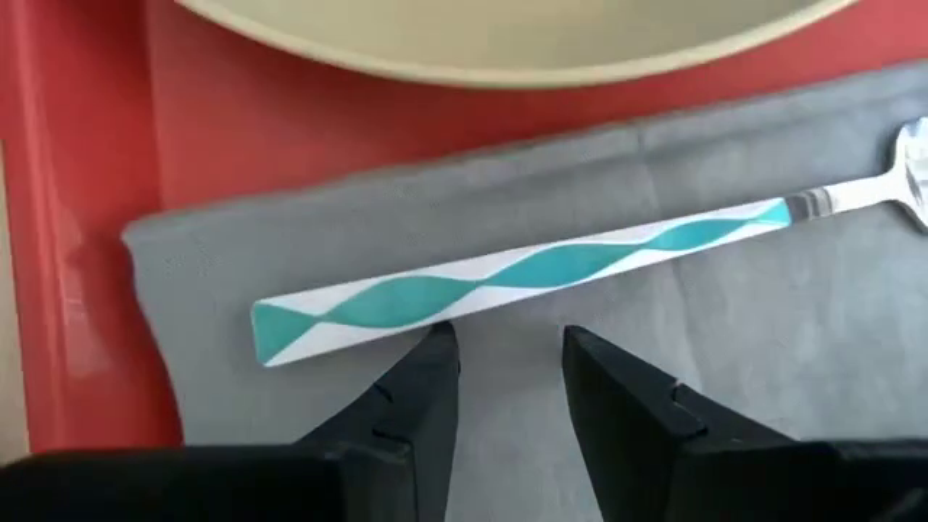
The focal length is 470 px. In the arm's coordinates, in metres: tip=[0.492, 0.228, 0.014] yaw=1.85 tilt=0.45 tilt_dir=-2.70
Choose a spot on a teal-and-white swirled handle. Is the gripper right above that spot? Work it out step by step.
Teal-and-white swirled handle: at (506, 283)
Spot straight below the gripper: (516, 341)
Gap right in the picture: about -0.002 m
Gap up in the picture: about 0.013 m
Picture right, in the arm's axes = (cos(yaw), sin(yaw)) = (cos(1.85), sin(1.85)) = (-0.276, 0.961)
Picture up, in the arm's axes = (-sin(yaw), cos(yaw)) = (-0.961, -0.276)
Move = gap right * picture right + gap up * picture up = -0.002 * (-0.276, 0.961) + 0.013 * (-0.961, -0.276) = (-0.012, -0.006) m
Goal = tip + move = (0.492, 0.228) + (-0.012, -0.006) = (0.480, 0.222) m
Distance to move = sqrt((-0.012)^2 + (-0.006)^2) = 0.013 m
Lined up (within 0.02 m)? 0.013 < 0.02, so yes
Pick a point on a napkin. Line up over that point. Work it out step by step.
Napkin: at (725, 379)
Spot straight below the gripper: (516, 341)
Gap right in the picture: about 0.050 m
Gap up in the picture: about -0.009 m
Picture right, in the arm's axes = (cos(yaw), sin(yaw)) = (cos(1.85), sin(1.85)) = (-0.276, 0.961)
Picture up, in the arm's axes = (-sin(yaw), cos(yaw)) = (-0.961, -0.276)
Move = gap right * picture right + gap up * picture up = 0.050 * (-0.276, 0.961) + (-0.009) * (-0.961, -0.276) = (-0.005, 0.051) m
Goal = tip + move = (0.492, 0.228) + (-0.005, 0.051) = (0.487, 0.279) m
Distance to move = sqrt((-0.005)^2 + 0.051^2) = 0.051 m
Lined up before moving (within 0.02 m)? 0.051 >= 0.02, so no
